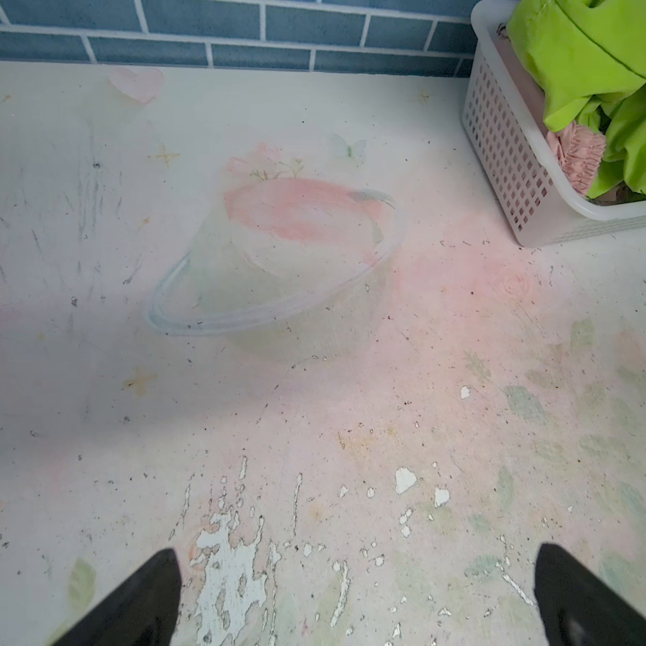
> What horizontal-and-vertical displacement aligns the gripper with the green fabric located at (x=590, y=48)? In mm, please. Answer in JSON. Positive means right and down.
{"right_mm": 188, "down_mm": -159}
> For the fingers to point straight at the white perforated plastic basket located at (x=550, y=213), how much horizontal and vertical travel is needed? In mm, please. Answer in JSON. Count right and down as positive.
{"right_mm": 200, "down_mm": -41}
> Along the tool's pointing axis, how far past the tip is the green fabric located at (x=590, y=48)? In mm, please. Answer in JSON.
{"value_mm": 290}
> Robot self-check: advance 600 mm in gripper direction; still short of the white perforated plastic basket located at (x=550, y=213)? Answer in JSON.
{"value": false}
